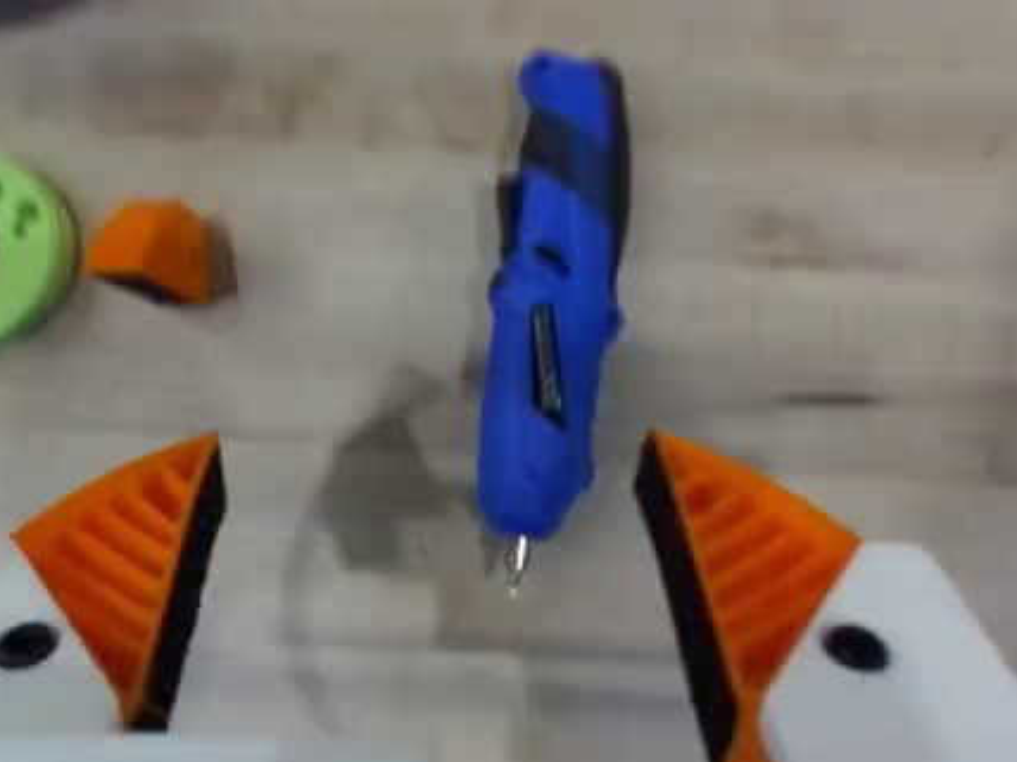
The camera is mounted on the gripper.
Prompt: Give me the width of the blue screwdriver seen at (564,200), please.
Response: 0.050 metres

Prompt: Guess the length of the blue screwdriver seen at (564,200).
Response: 0.195 metres

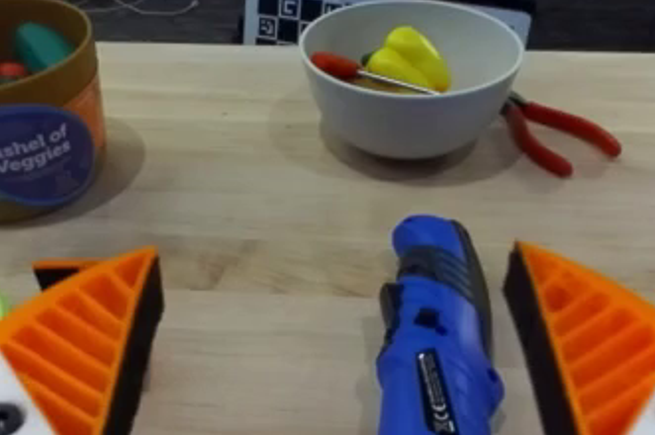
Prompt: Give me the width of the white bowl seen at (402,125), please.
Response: 0.125 metres

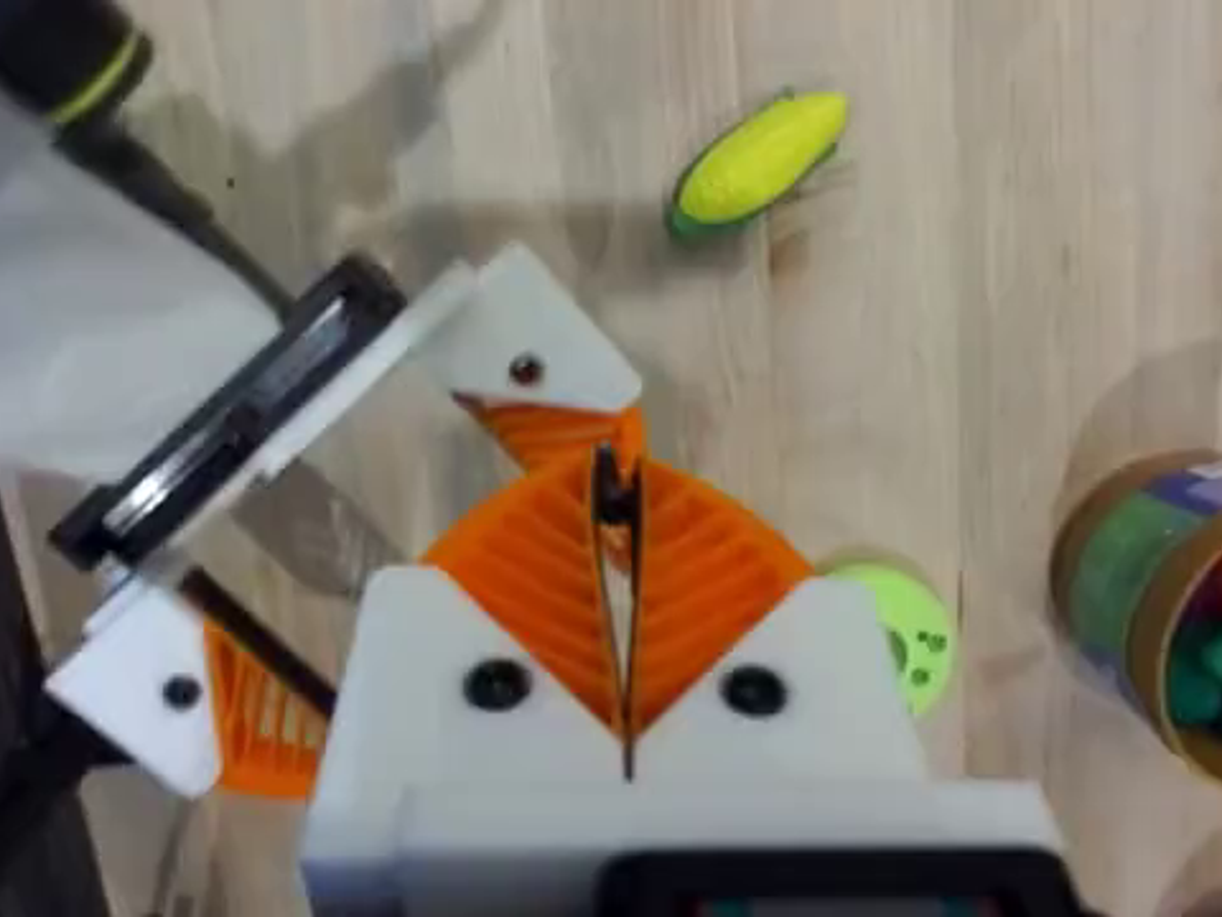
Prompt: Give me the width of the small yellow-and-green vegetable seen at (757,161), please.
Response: 0.034 metres

